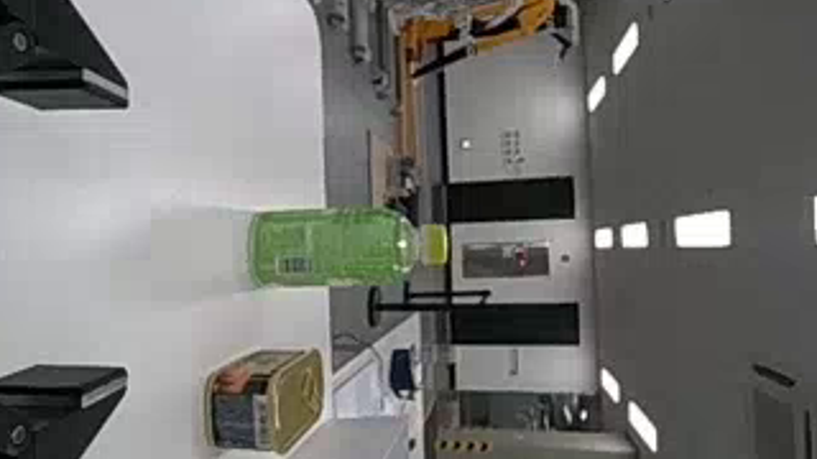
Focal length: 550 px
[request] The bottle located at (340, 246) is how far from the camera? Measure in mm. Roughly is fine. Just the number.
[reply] 412
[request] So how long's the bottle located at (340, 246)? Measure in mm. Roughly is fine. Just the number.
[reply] 150
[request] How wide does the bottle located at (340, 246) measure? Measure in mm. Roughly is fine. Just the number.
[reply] 56
